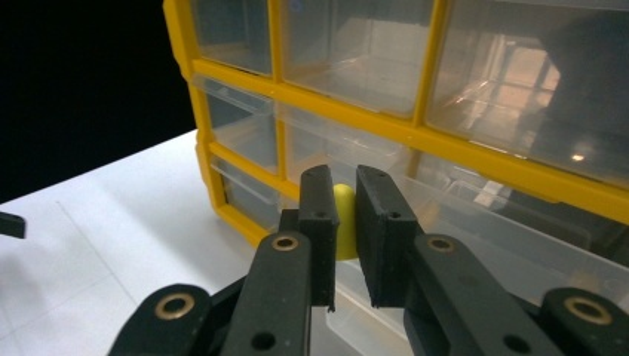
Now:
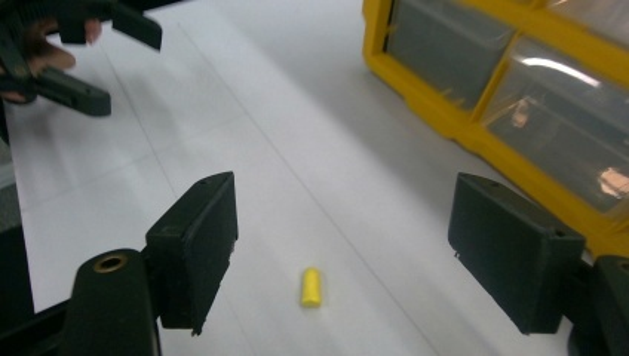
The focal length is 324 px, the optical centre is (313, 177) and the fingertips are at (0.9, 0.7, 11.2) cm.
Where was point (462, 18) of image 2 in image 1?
[253, 185]
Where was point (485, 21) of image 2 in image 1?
[264, 187]
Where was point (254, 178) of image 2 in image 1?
[112, 334]
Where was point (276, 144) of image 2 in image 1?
[137, 297]
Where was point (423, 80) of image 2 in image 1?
[255, 222]
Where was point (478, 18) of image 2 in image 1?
[260, 185]
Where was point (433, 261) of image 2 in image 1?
out of view
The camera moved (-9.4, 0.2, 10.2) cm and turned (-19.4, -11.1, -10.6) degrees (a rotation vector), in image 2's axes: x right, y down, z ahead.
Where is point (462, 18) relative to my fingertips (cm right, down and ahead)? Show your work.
Same point in image 1: (253, 185)
Lens distortion: small
Corrected for the turn = (253, 185) rotated by (19.4, 11.1, 10.6) degrees = (325, 67)
Shift in x = 325 - 462 = -137 px
Pixels from centre = 325 - 313 = 12 px
Depth = (focal length · move right - pixels from centre · move ahead) / shift = (324 · (-9.4) - 12 · 10.2) / (-137) = (-3045.6 - 122.4) / (-137) = -3168 / (-137) = 23.1 cm
Right of the camera ≈ 10.7 cm
Down from the camera ≈ -11.5 cm
From the fingertips = (right, down, depth) - fingertips = (10.7, -11.5, 23.1) - (0.9, 0.7, 11.2) = (9.8, -12.2, 11.9) cm
Between the fingers? no
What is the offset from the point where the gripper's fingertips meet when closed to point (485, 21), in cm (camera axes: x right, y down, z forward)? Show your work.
Same point in image 1: (264, 187)
Lens distortion: small
Corrected for the turn = (264, 187) rotated by (19.4, 11.1, 10.6) degrees = (336, 71)
Shift in x = 336 - 485 = -149 px
Pixels from centre = 336 - 313 = 23 px
Depth = (focal length · move right - pixels from centre · move ahead) / shift = (324 · (-9.4) - 23 · 10.2) / (-149) = (-3045.6 - 234.6) / (-149) = -3280.2 / (-149) = 22.0 cm
Right of the camera ≈ 11.8 cm
Down from the camera ≈ -10.7 cm
From the fingertips = (right, down, depth) - fingertips = (11.8, -10.7, 22.0) - (0.9, 0.7, 11.2) = (10.9, -11.4, 10.8) cm
Between the fingers? no
